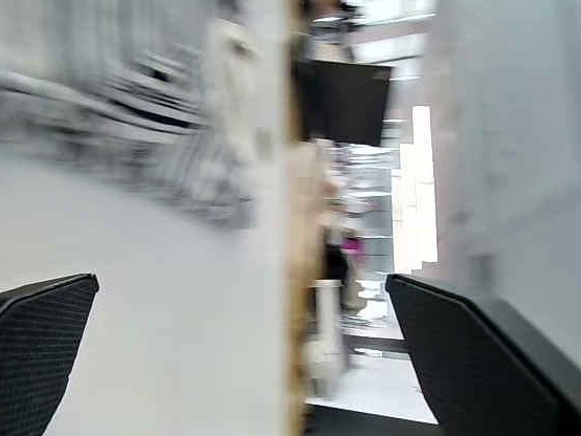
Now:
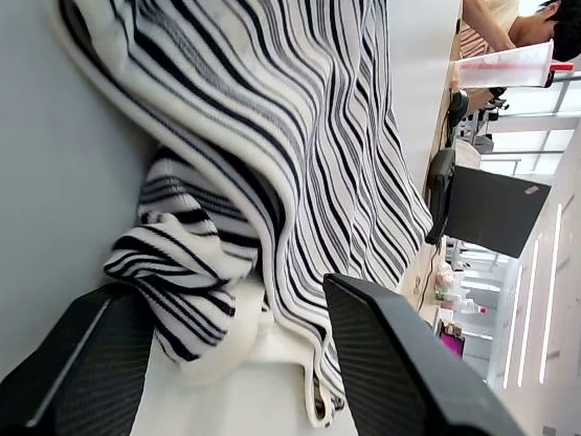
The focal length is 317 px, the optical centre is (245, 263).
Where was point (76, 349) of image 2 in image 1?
on the gripper
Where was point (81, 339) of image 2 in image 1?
on the gripper
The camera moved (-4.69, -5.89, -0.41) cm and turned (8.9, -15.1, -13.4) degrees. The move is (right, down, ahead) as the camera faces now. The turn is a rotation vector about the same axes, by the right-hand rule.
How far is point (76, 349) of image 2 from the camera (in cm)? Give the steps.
Same point in image 1: it moves with the camera, so can't triangulate
Estimated depth ≈ 6.0 cm
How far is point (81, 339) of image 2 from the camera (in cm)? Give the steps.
Same point in image 1: it moves with the camera, so can't triangulate
Estimated depth ≈ 6.2 cm
